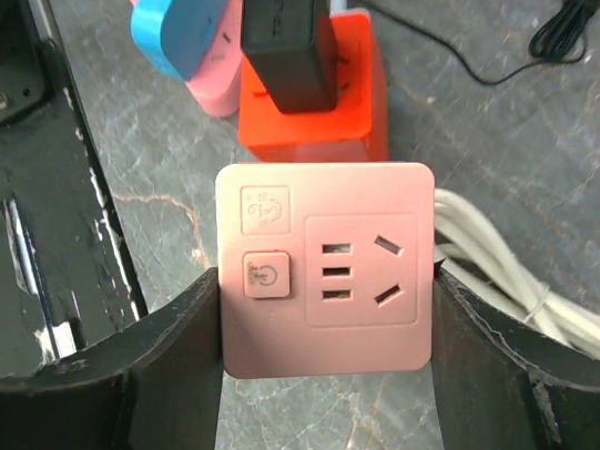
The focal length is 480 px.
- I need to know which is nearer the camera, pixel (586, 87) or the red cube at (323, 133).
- Pretty sure it's the red cube at (323, 133).
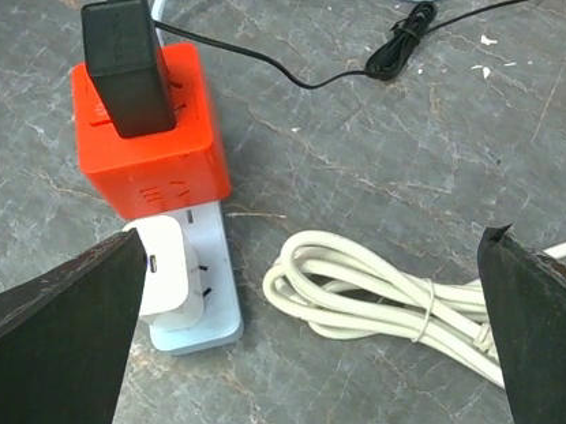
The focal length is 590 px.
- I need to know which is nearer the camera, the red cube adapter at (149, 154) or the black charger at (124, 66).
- Pretty sure it's the black charger.
